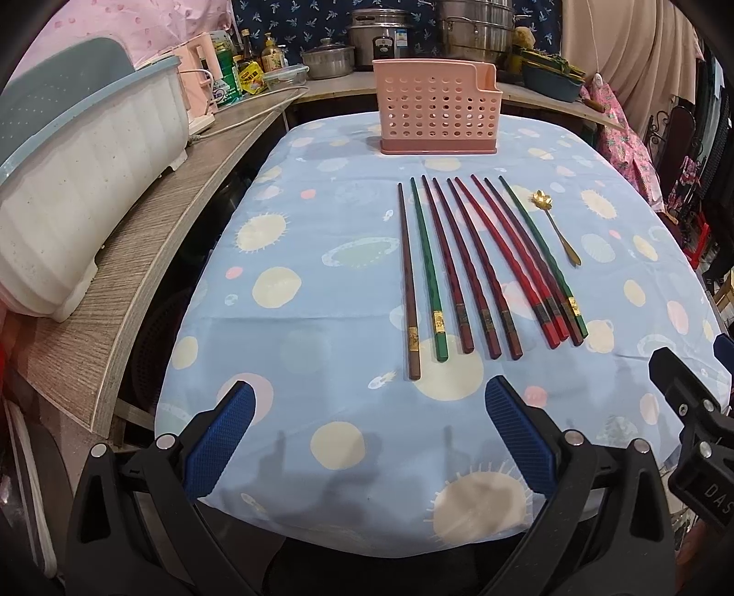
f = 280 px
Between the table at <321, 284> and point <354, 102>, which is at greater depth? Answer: Point <354, 102>.
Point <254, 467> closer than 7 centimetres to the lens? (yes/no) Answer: No.
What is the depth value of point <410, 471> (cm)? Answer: 15.1 centimetres.
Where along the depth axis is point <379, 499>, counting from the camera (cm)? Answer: 14.1 centimetres.
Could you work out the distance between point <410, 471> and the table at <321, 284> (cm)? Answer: 16.8 centimetres.
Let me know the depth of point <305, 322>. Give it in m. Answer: 0.226 metres.
